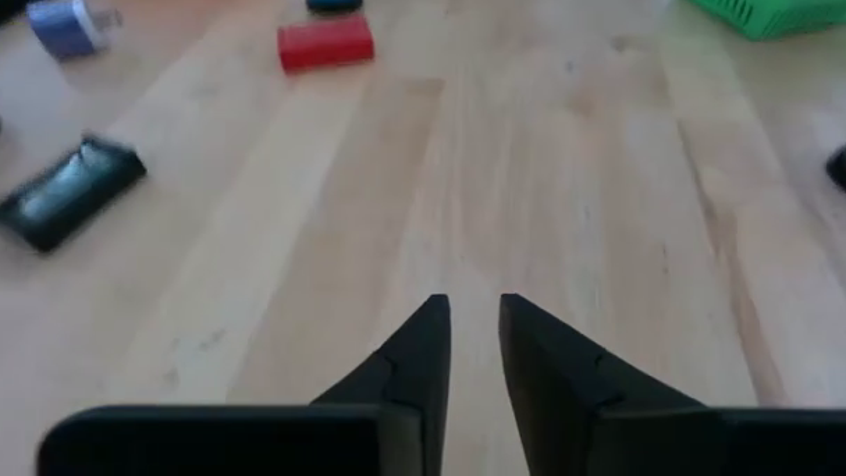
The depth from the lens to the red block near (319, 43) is 290 millimetres.
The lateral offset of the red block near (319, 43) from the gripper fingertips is 82 millimetres left.
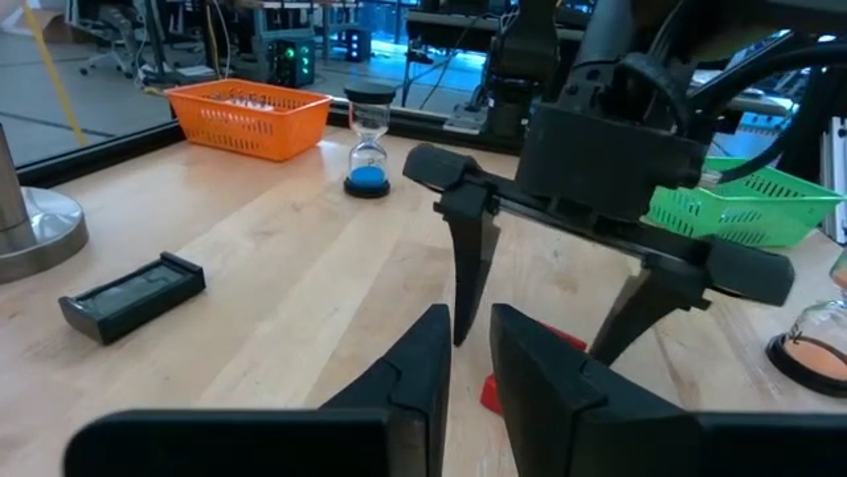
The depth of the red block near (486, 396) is 211 millimetres.
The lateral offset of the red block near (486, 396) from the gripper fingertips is 19 millimetres right.
